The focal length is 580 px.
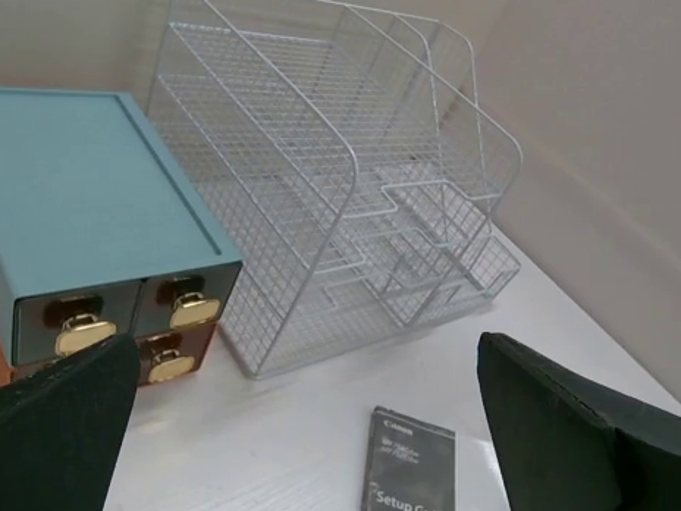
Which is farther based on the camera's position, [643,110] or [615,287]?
[615,287]

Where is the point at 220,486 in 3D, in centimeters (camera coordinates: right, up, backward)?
(-9.6, -18.4, -44.6)

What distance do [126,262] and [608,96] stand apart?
72.0cm

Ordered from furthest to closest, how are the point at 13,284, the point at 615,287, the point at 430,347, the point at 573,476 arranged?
the point at 615,287
the point at 430,347
the point at 13,284
the point at 573,476

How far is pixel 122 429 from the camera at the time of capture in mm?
136

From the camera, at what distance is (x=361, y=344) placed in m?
0.633

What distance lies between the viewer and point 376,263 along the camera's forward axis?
75.1cm

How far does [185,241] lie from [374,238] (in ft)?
1.324

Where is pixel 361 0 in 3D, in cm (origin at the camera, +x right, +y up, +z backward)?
(2.6, 31.6, -72.7)

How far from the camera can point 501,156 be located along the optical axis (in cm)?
95.7

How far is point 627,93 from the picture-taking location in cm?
80.6

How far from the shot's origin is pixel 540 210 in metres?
0.921

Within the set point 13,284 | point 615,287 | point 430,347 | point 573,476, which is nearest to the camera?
point 573,476

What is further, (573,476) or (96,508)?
(96,508)

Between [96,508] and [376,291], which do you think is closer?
[96,508]

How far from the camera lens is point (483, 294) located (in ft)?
2.593

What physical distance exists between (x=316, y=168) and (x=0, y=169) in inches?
20.32

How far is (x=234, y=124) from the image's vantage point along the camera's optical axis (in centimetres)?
72.1

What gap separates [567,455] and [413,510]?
44.7 cm

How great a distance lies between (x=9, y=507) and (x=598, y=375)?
80.1cm

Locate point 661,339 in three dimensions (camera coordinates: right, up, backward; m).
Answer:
(0.454, -0.120, -0.814)

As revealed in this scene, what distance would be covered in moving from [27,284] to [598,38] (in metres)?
0.801

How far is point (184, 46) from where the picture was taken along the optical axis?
59.6cm
